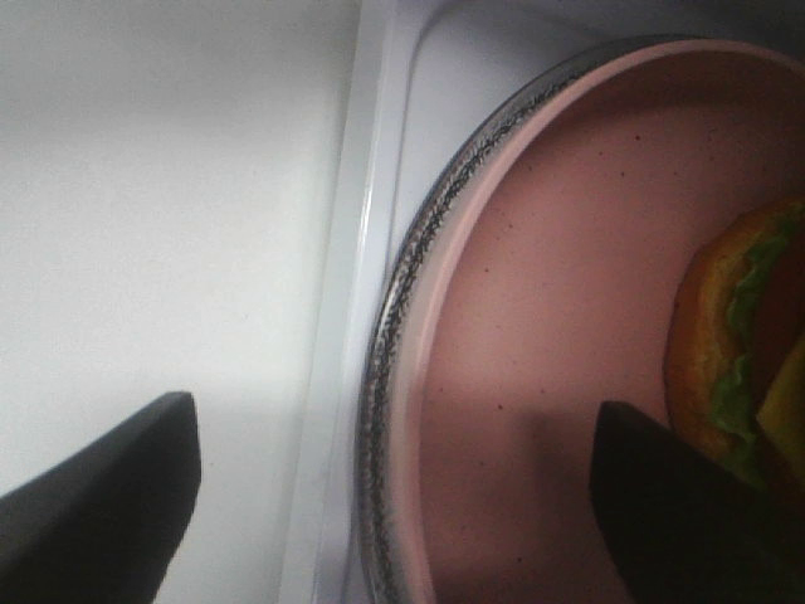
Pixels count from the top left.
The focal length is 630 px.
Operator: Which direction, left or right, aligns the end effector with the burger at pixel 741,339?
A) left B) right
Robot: B
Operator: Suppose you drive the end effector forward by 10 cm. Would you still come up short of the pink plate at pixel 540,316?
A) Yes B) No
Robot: B
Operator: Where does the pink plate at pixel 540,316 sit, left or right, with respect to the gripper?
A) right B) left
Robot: A
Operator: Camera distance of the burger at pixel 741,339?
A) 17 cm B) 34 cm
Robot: A
